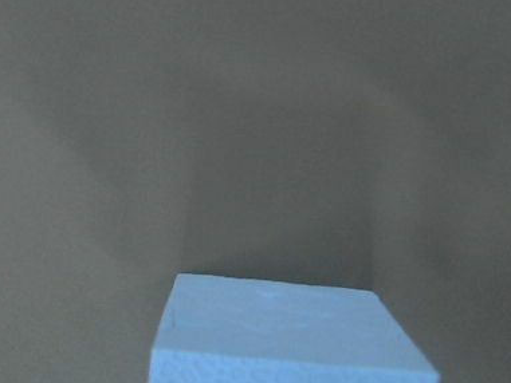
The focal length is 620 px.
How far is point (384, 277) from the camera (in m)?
0.194
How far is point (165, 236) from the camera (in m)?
0.196
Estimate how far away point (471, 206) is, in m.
0.193
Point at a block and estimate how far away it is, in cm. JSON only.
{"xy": [286, 366], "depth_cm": 12.7}
